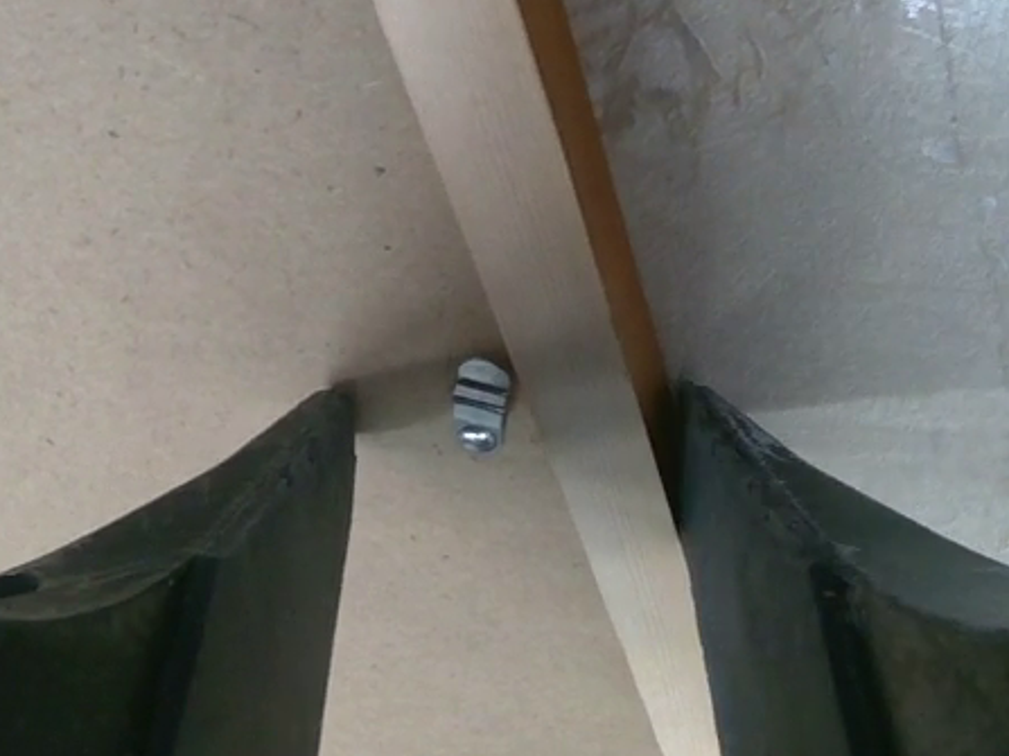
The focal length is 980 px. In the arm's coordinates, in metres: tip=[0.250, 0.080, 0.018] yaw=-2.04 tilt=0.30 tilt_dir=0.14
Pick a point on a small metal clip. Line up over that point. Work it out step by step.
Small metal clip: pixel (481, 389)
Where the gripper would land: (521, 398)
Offset right in the picture ≈ -0.005 m
Offset up in the picture ≈ 0.002 m
Picture right, in the arm's axes = (cos(yaw), sin(yaw)) = (cos(-2.04), sin(-2.04)) = (-0.452, -0.892)
Picture up, in the arm's axes = (-sin(yaw), cos(yaw)) = (0.892, -0.452)
Move = offset right × picture right + offset up × picture up = -0.005 × (-0.452, -0.892) + 0.002 × (0.892, -0.452) = (0.004, 0.004) m
New position = tip + move = (0.250, 0.080) + (0.004, 0.004) = (0.254, 0.084) m
Length of the move = √(0.004² + 0.004²) = 0.006 m
Lined up to begin with (within 0.02 m)? 0.006 < 0.02, so yes
